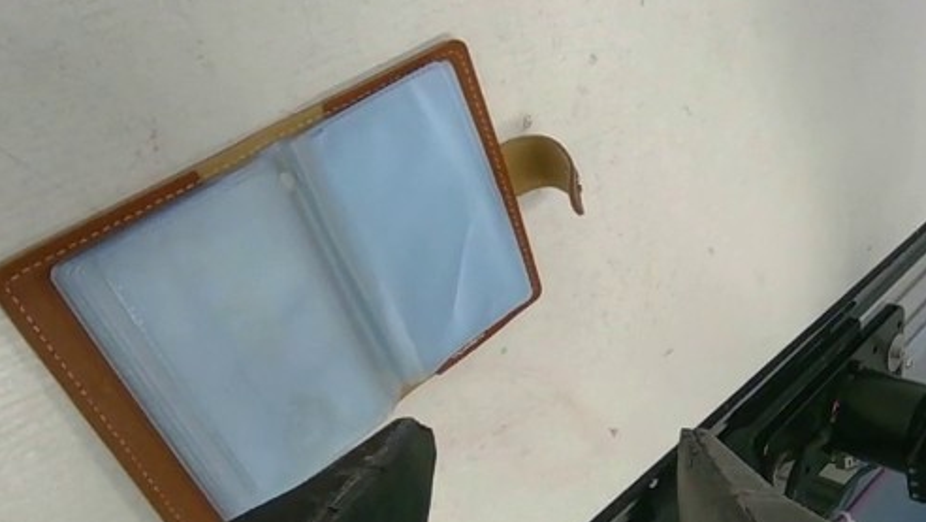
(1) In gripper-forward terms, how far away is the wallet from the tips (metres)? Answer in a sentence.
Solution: The approach depth from the fingertips to the wallet is about 0.078 m.
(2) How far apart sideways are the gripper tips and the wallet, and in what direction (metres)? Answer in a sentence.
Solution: The left-right offset of the wallet with respect to the end effector is 0.093 m to the left.
